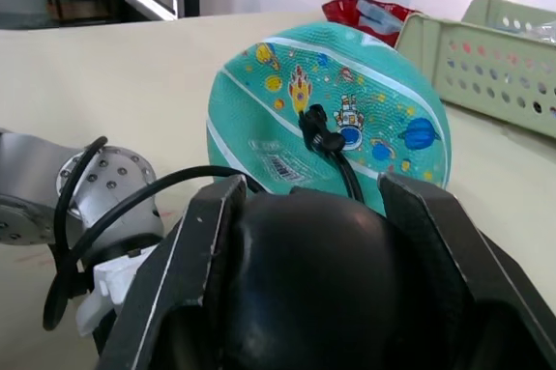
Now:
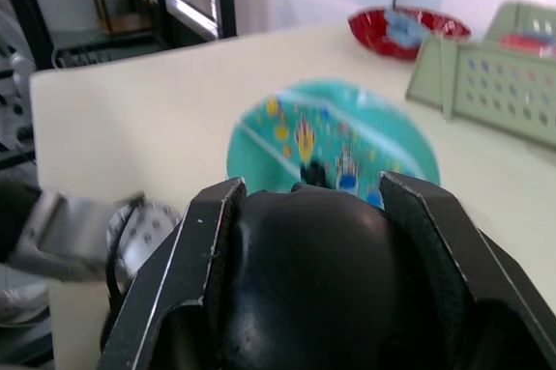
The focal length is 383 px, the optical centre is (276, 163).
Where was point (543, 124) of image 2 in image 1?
[522, 108]
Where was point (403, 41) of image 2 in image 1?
[378, 28]
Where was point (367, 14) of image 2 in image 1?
[341, 2]
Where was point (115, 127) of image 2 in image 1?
[67, 91]
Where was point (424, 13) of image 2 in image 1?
[396, 5]
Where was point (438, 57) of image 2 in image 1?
[419, 39]
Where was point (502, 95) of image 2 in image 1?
[482, 79]
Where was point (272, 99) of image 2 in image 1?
[263, 46]
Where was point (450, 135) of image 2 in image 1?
hidden
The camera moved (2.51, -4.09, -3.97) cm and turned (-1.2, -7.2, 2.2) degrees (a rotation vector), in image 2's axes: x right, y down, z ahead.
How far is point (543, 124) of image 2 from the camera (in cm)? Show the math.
In image 1: (522, 108)
Lens distortion: small
With the camera's turn undone = (522, 108) rotated by (1.2, 7.2, -2.2) degrees = (595, 83)
Shift in x = 595 - 543 = 52 px
Pixels from centre = 595 - 276 = 319 px
Depth = (focal length * move right - pixels from centre * move ahead) / shift = (383 * 2.51 - 319 * (-3.97)) / 52 = (961.33 - (-1266.43)) / 52 = 2227.76 / 52 = 42.8 cm
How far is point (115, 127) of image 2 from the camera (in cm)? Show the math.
In image 1: (67, 91)
Lens distortion: small
With the camera's turn undone = (67, 91) rotated by (1.2, 7.2, -2.2) degrees = (123, 94)
Shift in y = 94 - 127 = -33 px
Pixels from centre = 94 - 163 = -69 px
Depth = (focal length * move down - pixels from centre * move ahead) / shift = (383 * (-4.09) - (-69) * (-3.97)) / (-33) = (-1566.47 - 273.93) / (-33) = -1840.4 / (-33) = 55.8 cm
